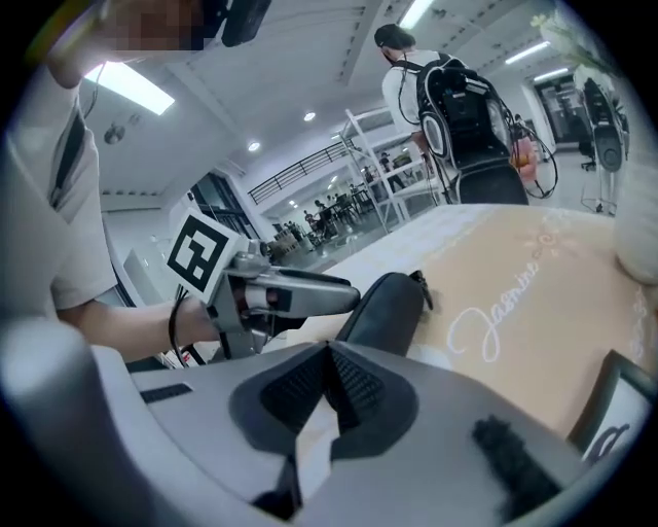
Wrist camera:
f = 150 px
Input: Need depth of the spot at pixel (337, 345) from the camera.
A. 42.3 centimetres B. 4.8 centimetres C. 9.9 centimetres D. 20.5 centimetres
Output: C
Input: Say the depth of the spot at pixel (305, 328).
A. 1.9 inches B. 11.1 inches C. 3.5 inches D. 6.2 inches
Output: B
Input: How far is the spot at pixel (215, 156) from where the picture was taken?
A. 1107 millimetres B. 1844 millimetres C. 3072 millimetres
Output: B
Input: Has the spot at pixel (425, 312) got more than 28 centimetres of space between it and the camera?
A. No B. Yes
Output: A
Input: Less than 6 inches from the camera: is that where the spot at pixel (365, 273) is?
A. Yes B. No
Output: B
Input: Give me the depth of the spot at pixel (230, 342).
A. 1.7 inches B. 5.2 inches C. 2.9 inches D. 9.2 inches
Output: B
